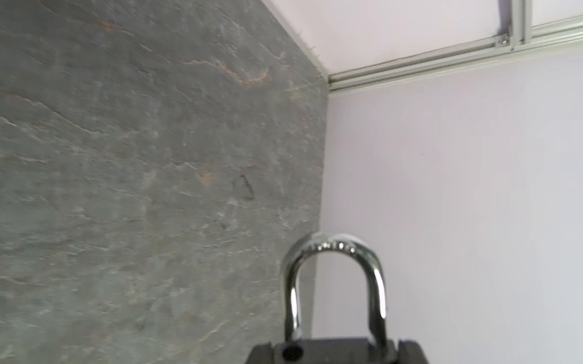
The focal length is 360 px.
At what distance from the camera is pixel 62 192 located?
0.324 metres

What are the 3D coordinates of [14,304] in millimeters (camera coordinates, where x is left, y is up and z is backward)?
(201, -83, -293)

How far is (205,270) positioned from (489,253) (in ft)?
1.515

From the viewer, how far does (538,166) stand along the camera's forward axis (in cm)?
57.9

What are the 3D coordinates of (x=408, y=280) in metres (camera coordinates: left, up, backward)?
(-0.216, -0.166, -0.645)

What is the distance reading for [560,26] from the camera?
0.586 meters

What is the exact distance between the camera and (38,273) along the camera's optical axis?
0.307m

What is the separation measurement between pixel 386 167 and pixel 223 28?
0.401 metres

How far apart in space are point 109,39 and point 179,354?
12.35 inches

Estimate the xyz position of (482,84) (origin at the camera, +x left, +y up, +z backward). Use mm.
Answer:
(-378, 180, -663)

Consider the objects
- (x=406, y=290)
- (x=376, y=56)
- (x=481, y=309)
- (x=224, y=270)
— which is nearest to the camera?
(x=224, y=270)

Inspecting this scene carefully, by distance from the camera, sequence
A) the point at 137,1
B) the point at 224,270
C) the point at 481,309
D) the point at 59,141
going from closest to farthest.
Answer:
the point at 59,141 < the point at 137,1 < the point at 224,270 < the point at 481,309

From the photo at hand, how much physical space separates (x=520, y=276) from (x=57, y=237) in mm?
623

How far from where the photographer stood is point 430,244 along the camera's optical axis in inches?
25.25

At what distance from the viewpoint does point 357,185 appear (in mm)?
742

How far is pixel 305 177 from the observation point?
0.673m

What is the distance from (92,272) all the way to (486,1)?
67.7 centimetres

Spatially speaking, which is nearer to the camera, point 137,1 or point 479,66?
point 137,1

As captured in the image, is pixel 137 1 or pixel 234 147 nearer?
pixel 137 1

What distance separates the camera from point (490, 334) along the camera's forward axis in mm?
563

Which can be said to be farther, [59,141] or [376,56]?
[376,56]

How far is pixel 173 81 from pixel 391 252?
0.470m

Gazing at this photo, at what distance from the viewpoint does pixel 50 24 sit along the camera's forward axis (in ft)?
1.055
